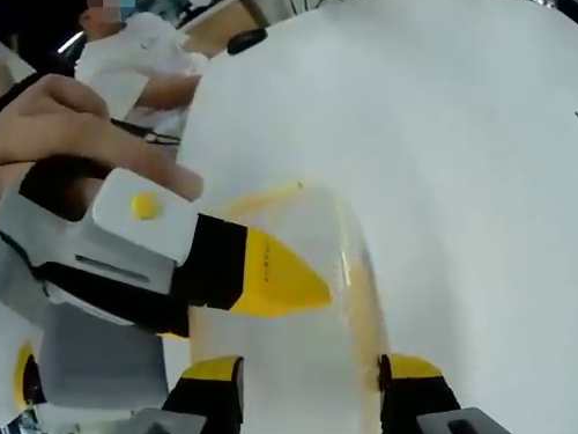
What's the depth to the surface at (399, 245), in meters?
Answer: 0.179 meters
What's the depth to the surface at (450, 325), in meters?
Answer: 0.139 meters
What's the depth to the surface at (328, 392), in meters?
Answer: 0.157 meters
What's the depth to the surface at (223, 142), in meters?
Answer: 0.329 meters
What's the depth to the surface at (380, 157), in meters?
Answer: 0.215 meters
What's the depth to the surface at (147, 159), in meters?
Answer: 0.083 meters
